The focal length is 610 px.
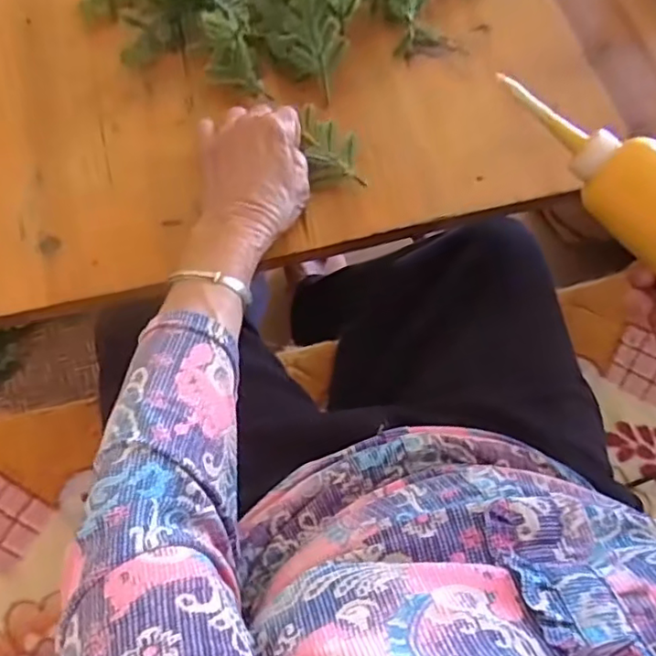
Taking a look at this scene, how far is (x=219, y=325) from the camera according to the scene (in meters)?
0.36

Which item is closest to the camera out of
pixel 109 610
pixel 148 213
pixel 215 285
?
pixel 109 610

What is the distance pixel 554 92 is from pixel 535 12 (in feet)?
0.28

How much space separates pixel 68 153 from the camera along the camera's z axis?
0.48 metres

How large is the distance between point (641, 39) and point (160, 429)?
506 mm

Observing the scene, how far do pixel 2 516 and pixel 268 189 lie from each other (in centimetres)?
37.1

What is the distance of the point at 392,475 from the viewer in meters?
0.39

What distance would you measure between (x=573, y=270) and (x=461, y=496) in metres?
0.50

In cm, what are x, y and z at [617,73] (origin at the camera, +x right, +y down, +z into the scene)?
(23.4, -20.4, 53.1)

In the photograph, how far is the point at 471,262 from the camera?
1.851 ft

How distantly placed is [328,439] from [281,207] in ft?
0.59

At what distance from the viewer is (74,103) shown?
0.49 meters

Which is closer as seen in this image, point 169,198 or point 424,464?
point 424,464

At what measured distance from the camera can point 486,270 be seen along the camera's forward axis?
0.56m

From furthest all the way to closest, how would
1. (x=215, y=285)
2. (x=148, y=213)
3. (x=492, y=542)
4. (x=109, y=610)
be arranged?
1. (x=148, y=213)
2. (x=215, y=285)
3. (x=492, y=542)
4. (x=109, y=610)

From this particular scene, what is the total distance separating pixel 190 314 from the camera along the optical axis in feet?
1.17

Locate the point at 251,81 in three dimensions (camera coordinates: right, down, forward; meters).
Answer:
(-0.060, -0.186, 0.485)

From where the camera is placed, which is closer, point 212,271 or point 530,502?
point 530,502

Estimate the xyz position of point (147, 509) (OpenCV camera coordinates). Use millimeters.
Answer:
(-87, 87, 279)

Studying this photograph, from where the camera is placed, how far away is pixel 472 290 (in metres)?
0.56

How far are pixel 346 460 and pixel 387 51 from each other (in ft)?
1.12

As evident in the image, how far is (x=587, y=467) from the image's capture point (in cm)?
48.0

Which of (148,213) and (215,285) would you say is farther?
(148,213)
